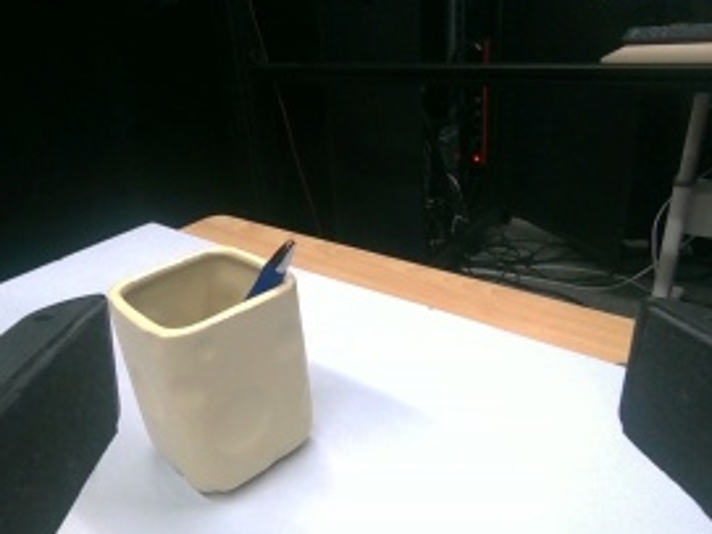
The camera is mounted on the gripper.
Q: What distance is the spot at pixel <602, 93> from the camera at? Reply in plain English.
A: Approximately 1.67m.
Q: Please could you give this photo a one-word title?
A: Stationery
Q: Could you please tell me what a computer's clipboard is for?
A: It temporarily holds copied or cut content so that it can be pasted elsewhere.
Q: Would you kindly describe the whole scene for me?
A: A cream-coloured holder with a blue pen in it stands on a white surface with a wood-toned edge behind it. Dark gripper fingers show at the left and right of the view. The background is mostly dark, with tangled cables and a small red light.
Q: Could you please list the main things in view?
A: Holder, pen, table, gripper fingers, cables
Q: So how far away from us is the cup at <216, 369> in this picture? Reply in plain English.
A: That's 0.27m.
